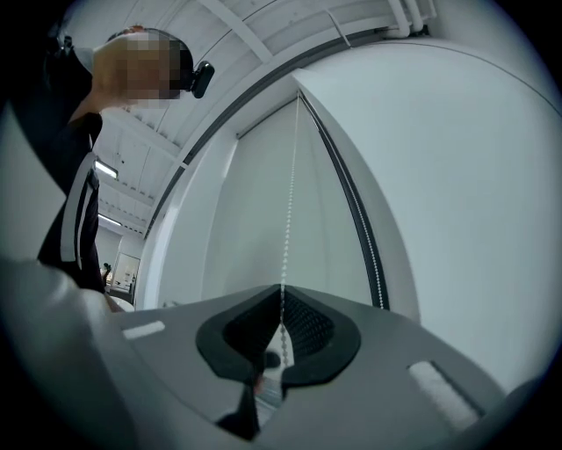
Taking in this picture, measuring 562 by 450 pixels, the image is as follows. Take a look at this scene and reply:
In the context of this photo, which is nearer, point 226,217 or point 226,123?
point 226,217

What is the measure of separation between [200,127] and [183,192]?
78.2cm

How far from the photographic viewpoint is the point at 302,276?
1.190 ft

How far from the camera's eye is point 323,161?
0.474 meters

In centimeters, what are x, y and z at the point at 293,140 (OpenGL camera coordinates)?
(4.8, 44.5, -63.9)

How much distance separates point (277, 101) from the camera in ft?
2.994

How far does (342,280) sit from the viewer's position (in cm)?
30.3

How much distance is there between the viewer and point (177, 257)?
0.512 metres

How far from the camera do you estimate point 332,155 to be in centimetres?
46.2

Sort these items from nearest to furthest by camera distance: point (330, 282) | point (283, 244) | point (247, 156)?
point (330, 282), point (283, 244), point (247, 156)

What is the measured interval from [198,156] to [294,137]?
1.348 metres

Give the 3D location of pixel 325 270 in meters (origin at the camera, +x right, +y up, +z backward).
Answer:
(0.108, -0.124, -0.336)

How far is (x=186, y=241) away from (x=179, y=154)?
1538mm

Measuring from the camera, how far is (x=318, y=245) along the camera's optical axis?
37.3cm

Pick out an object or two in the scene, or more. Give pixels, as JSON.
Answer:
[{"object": "white bead chain", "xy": [288, 220]}]

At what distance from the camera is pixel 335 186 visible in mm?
409

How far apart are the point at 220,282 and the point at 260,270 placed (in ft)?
0.818

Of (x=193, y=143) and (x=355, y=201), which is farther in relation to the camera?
(x=193, y=143)
